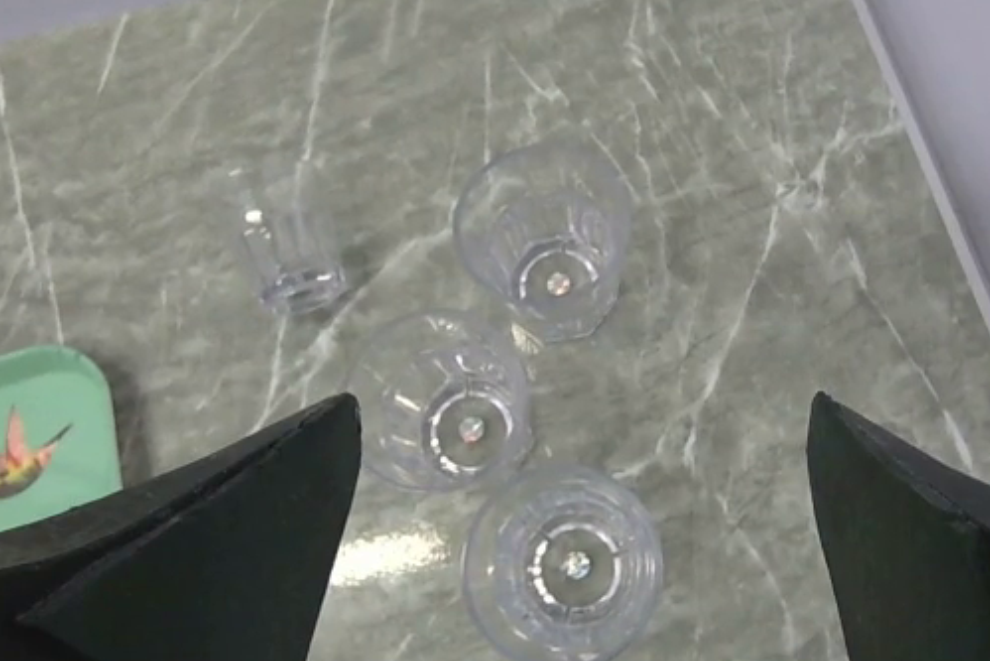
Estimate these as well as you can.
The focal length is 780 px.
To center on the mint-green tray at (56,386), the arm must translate left.
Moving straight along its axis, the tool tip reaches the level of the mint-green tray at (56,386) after 17.2 cm.
